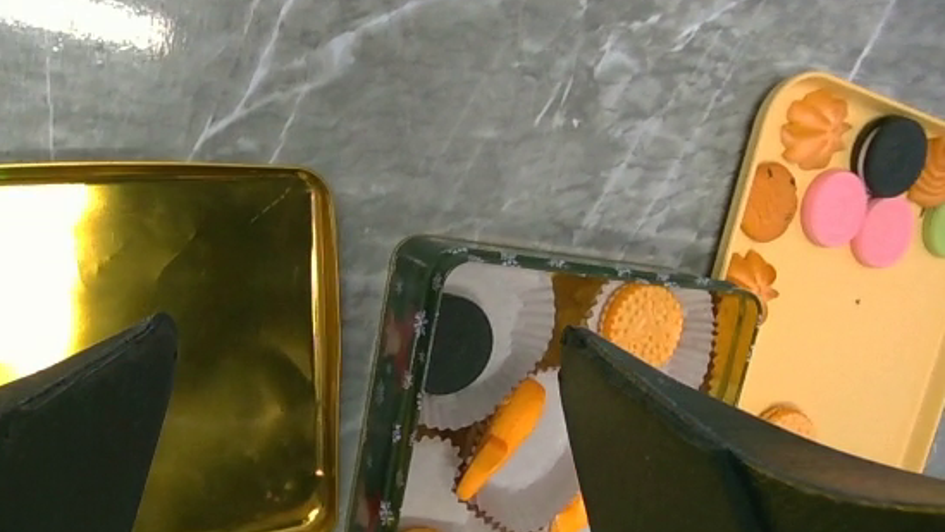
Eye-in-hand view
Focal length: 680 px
the orange cookie forward distance from tips along the tool axis: 5.0 cm.
remaining stroke from the gripper tips to the tin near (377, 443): 4.4 cm.
